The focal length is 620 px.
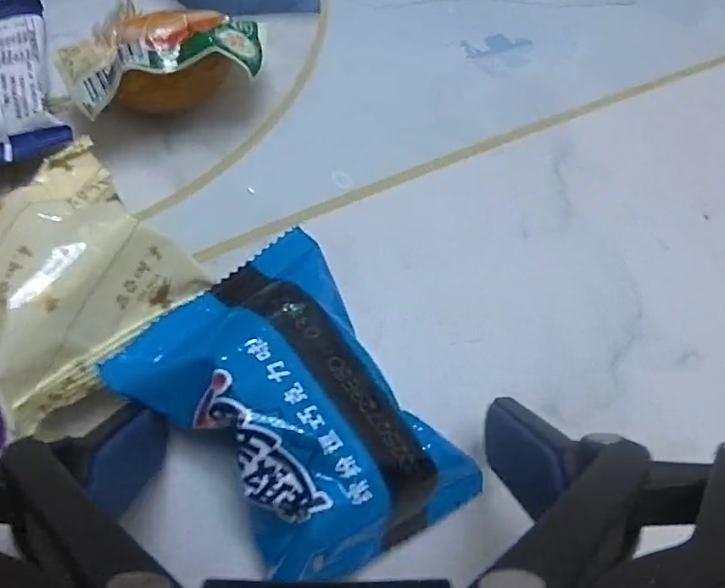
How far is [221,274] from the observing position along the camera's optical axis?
181mm

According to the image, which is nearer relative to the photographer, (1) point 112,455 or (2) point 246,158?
(1) point 112,455

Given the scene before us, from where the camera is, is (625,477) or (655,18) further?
(655,18)

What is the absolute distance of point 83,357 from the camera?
0.139 meters

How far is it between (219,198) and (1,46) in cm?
9.9

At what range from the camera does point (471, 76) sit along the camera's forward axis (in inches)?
9.14

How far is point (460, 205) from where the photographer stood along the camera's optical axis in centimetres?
20.6

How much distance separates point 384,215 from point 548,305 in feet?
0.196

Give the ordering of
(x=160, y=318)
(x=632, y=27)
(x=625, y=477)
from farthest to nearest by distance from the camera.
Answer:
(x=632, y=27), (x=160, y=318), (x=625, y=477)

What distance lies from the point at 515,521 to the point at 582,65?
0.189 metres

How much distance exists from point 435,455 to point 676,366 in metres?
0.103

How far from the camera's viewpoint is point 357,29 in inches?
9.15

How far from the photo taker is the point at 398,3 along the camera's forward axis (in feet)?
0.797

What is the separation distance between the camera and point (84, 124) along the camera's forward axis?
0.629ft

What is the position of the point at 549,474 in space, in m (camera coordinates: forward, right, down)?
(0.110, 0.034, 0.033)

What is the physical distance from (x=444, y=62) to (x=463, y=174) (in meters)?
0.053

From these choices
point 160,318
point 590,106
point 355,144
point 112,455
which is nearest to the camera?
point 112,455

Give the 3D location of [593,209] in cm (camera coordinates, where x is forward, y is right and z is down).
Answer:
(21.7, 8.4, -3.0)

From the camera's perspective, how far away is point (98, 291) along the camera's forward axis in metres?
0.138

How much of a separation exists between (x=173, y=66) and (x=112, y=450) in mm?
114

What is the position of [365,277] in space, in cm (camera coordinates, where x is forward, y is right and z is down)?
(18.9, 0.1, -0.5)

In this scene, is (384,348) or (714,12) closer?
(384,348)

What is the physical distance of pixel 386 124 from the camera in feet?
0.703
